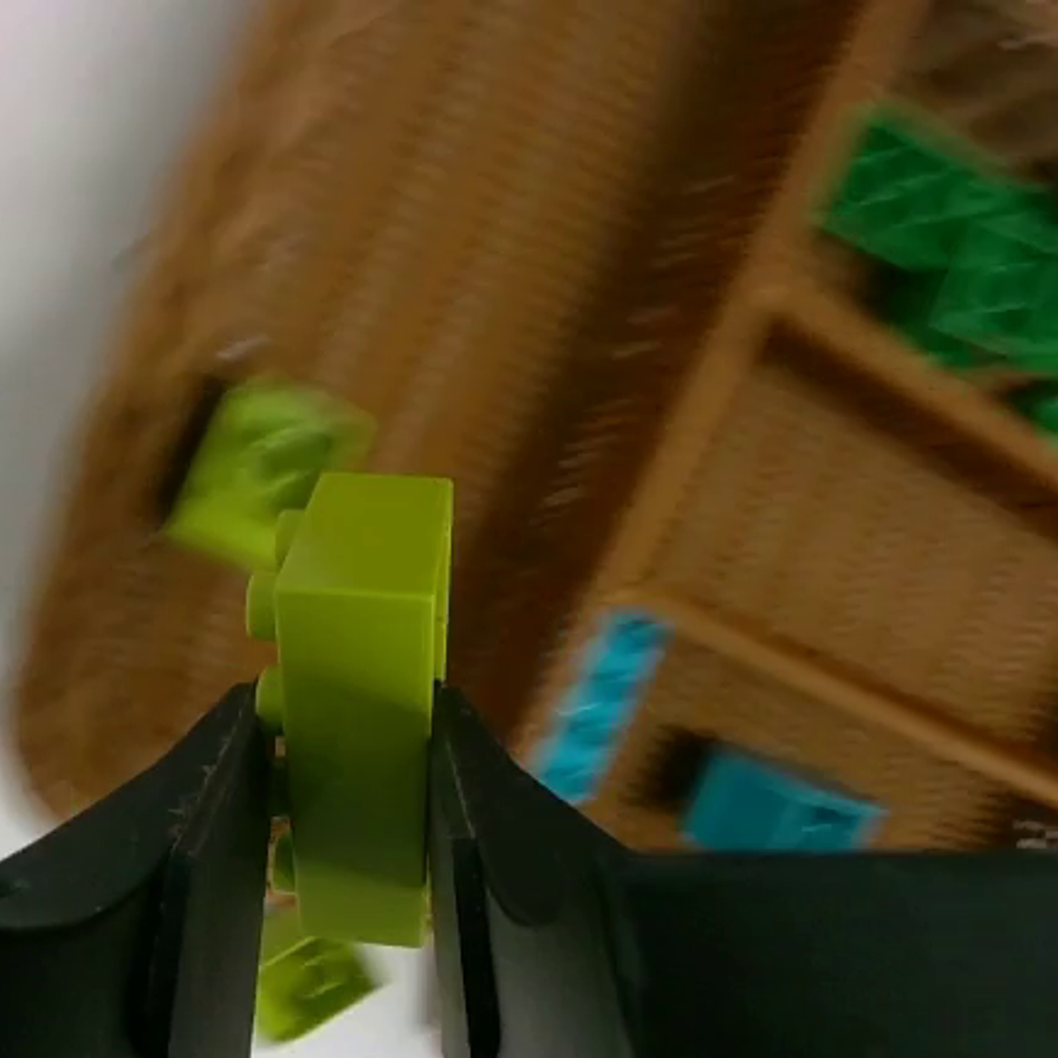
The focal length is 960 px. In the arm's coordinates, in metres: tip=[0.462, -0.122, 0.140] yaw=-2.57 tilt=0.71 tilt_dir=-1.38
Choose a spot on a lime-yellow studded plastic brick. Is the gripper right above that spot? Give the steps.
Lime-yellow studded plastic brick: pixel (352, 603)
Going straight down, the gripper lands at: (348, 704)
Offset right in the image ≈ -0.007 m
Offset up in the image ≈ 0.024 m
Image right, in the arm's axes = (cos(yaw), sin(yaw)) = (cos(-2.57), sin(-2.57)) = (-0.841, -0.541)
Image up, in the arm's axes = (-sin(yaw), cos(yaw)) = (0.541, -0.841)
Move = offset right × image right + offset up × image up = -0.007 × (-0.841, -0.541) + 0.024 × (0.541, -0.841) = (0.019, -0.016) m
New position = tip + move = (0.462, -0.122) + (0.019, -0.016) = (0.481, -0.138) m
Length of the move = √(0.019² + (-0.016)²) = 0.025 m
Lined up (within 0.02 m)? 0.025 ≥ 0.02, so no
